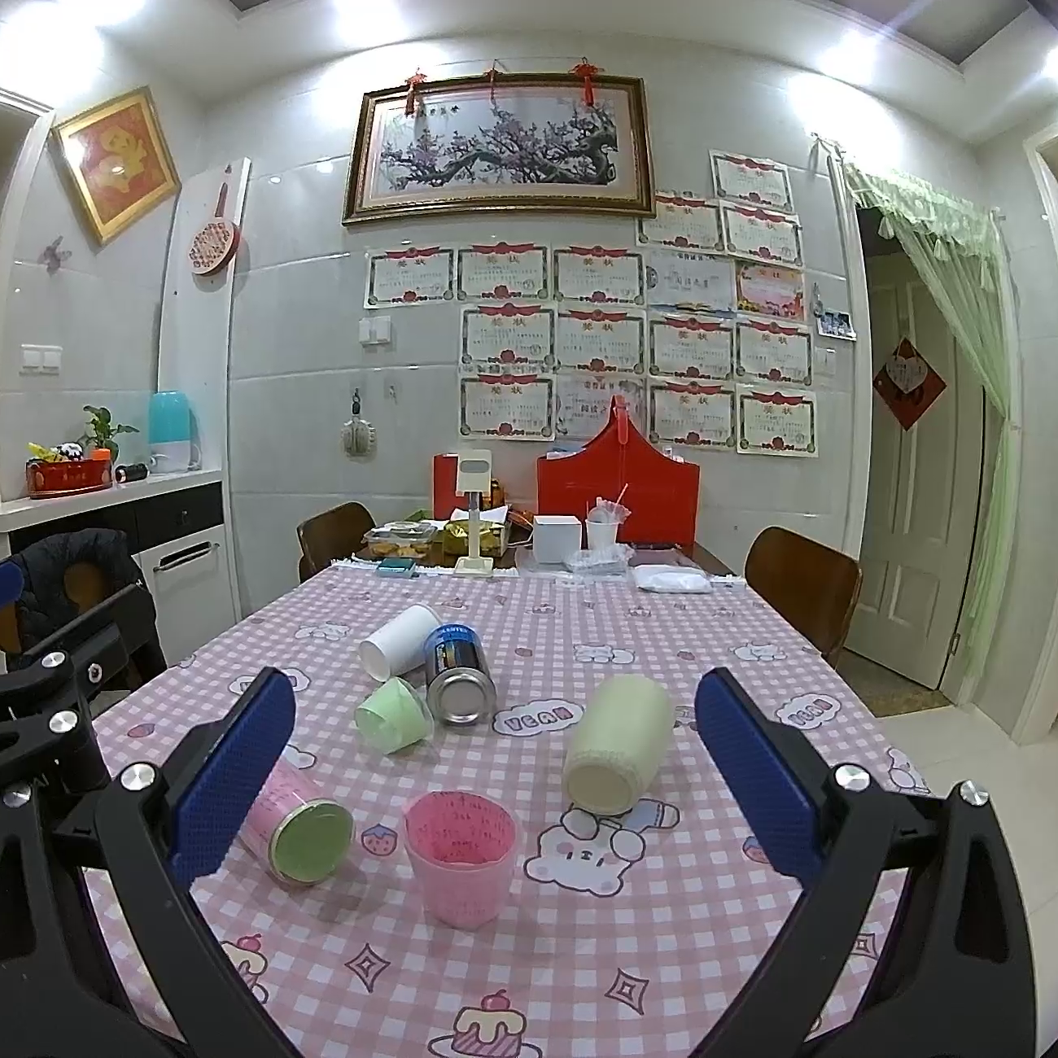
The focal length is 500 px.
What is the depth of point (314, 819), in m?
0.250
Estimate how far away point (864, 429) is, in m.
1.249
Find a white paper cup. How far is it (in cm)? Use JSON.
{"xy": [393, 648], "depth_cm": 52.7}
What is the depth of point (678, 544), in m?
1.211
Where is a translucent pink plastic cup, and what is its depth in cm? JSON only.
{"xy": [461, 839], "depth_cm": 27.6}
